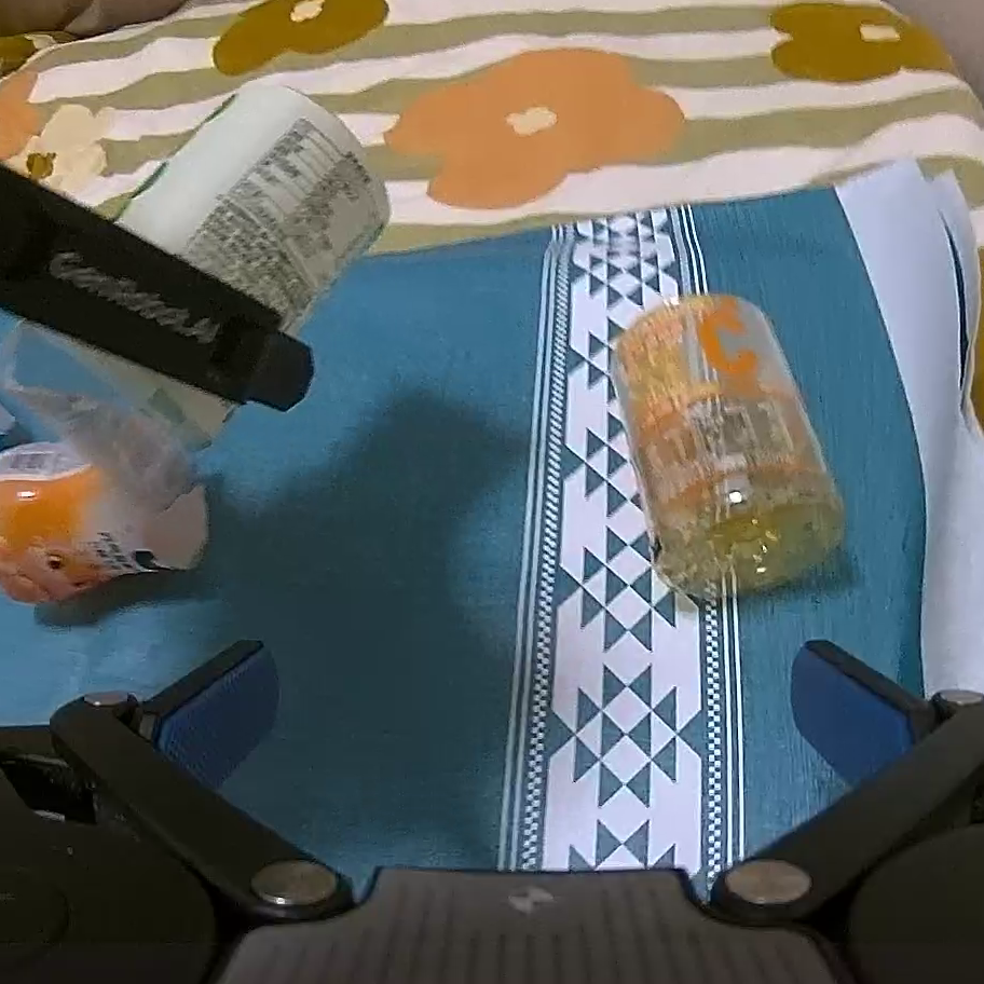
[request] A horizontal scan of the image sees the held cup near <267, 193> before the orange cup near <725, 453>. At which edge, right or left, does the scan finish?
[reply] Right.
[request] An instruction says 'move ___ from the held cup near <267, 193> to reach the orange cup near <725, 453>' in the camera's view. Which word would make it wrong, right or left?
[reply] Left.
